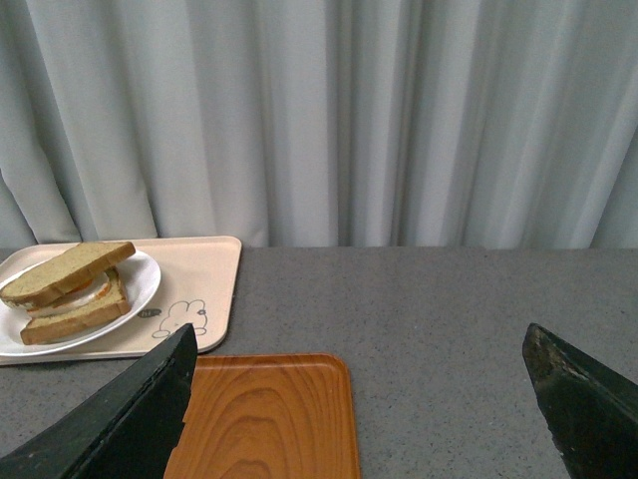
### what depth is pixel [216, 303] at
around 554 millimeters

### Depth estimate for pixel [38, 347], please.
around 473 millimeters

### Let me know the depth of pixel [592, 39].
around 549 millimeters

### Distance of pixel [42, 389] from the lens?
around 434 millimeters

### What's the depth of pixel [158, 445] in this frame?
around 81 millimeters

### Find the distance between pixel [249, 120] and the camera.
around 590 millimeters

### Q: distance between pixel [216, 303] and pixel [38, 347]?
around 215 millimeters

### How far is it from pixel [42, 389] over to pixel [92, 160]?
around 331 millimeters

